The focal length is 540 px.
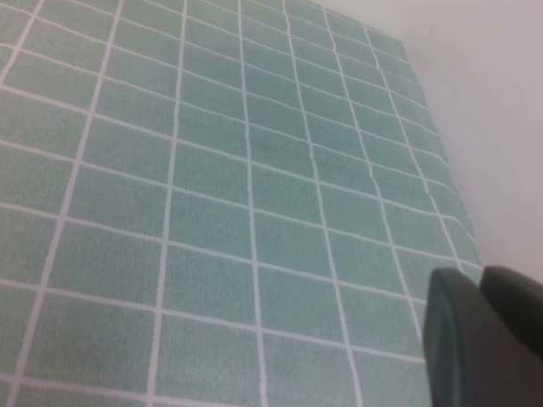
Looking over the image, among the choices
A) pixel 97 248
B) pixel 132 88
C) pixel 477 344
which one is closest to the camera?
pixel 477 344

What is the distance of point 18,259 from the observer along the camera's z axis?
0.22 m

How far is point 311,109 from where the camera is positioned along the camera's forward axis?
435 millimetres

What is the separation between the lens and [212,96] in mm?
376

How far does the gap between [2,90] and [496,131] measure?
438 millimetres

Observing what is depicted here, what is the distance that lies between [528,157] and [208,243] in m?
0.36

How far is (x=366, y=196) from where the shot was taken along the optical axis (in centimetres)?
38.5

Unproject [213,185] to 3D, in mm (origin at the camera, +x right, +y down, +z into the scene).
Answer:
(-33, -11, 311)

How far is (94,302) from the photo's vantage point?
0.22m

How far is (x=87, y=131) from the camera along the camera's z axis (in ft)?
0.95

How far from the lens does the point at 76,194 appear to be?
258mm

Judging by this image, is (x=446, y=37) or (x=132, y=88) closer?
(x=132, y=88)

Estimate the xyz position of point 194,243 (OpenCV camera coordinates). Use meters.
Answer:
(-0.039, 0.020, 0.273)

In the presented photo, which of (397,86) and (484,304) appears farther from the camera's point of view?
(397,86)

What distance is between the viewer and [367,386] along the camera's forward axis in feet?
0.87

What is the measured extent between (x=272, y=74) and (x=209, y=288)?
0.24 m

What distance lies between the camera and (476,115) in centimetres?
54.8

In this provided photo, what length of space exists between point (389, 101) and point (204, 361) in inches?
14.27

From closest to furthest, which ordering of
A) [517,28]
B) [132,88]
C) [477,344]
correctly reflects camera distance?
[477,344], [132,88], [517,28]

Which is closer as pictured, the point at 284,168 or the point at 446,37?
the point at 284,168

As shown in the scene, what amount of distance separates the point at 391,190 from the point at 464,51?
0.23 metres

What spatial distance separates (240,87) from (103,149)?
148 mm

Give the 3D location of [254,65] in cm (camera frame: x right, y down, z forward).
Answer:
(-1.4, -11.2, 44.1)
